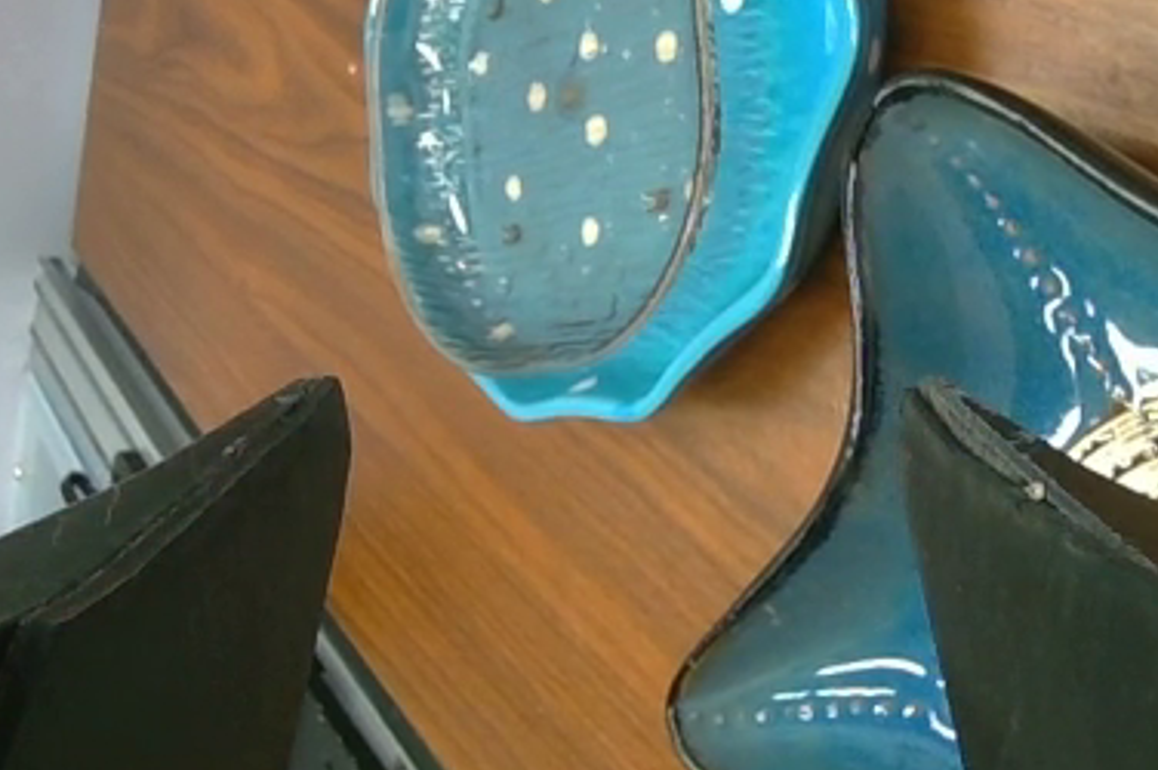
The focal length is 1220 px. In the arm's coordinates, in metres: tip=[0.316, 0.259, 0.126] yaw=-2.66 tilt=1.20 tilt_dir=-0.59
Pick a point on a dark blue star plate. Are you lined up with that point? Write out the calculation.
Dark blue star plate: pixel (1097, 426)
Where the gripper would land if it went straight down: (1060, 385)
Offset right in the image ~ 0.004 m
Offset up in the image ~ -0.007 m
Image right, in the arm's axes = (cos(yaw), sin(yaw)) = (cos(-2.66), sin(-2.66)) = (-0.886, -0.463)
Image up, in the arm's axes = (-sin(yaw), cos(yaw)) = (0.463, -0.886)
Move = offset right * image right + offset up * image up = 0.004 * (-0.886, -0.463) + (-0.007) * (0.463, -0.886) = (-0.007, 0.004) m
Target = tip + move = (0.316, 0.259) + (-0.007, 0.004) = (0.309, 0.263) m
Length of the move = sqrt((-0.007)**2 + 0.004**2) = 0.008 m
Lined up (within 0.02 m)? 0.008 < 0.02, so yes
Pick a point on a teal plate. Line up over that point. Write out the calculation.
Teal plate: pixel (605, 66)
Where the gripper would land if it went straight down: (1060, 385)
Offset right in the image ~ -0.126 m
Offset up in the image ~ 0.080 m
Image right, in the arm's axes = (cos(yaw), sin(yaw)) = (cos(-2.66), sin(-2.66)) = (-0.886, -0.463)
Image up, in the arm's axes = (-sin(yaw), cos(yaw)) = (0.463, -0.886)
Move = offset right * image right + offset up * image up = -0.126 * (-0.886, -0.463) + 0.080 * (0.463, -0.886) = (0.149, -0.013) m
Target = tip + move = (0.316, 0.259) + (0.149, -0.013) = (0.465, 0.246) m
Length of the move = sqrt(0.149**2 + (-0.013)**2) = 0.150 m
Lined up before the move (within 0.02 m)? 0.150 >= 0.02, so no
